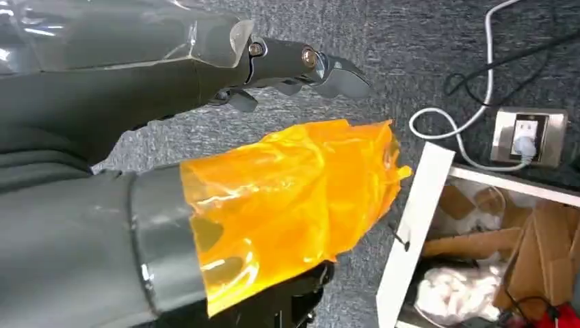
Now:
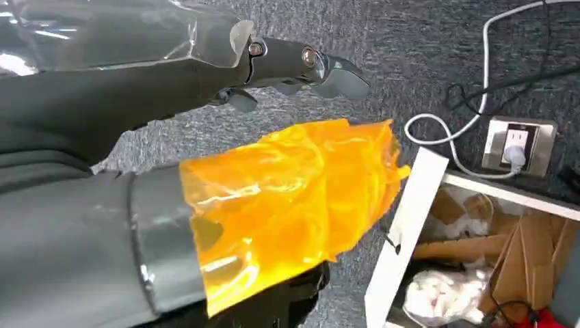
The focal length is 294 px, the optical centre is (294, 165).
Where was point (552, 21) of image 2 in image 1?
[557, 7]
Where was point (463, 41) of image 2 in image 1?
[465, 32]
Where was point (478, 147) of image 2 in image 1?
[486, 139]
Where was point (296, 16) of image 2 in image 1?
[296, 17]
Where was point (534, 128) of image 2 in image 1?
[543, 118]
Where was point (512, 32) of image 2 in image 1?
[516, 21]
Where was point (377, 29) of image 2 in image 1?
[378, 25]
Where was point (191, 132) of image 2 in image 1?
[197, 136]
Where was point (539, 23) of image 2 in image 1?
[544, 10]
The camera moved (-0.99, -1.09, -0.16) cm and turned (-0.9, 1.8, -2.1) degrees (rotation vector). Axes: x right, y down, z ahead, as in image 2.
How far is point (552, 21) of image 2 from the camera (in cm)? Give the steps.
Same point in image 1: (557, 7)
Lens distortion: small
Corrected for the turn = (557, 7) rotated by (0.9, -1.8, 2.1) degrees = (548, 15)
Disparity in y = 15 − 21 = -6 px, too small to triangulate
Depth ≈ 56.5 cm
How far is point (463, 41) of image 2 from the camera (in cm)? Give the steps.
Same point in image 1: (465, 32)
Lens distortion: small
Corrected for the turn = (465, 32) rotated by (0.9, -1.8, 2.1) degrees = (459, 35)
Disparity in y = 35 − 41 = -6 px, too small to triangulate
Depth ≈ 60.1 cm
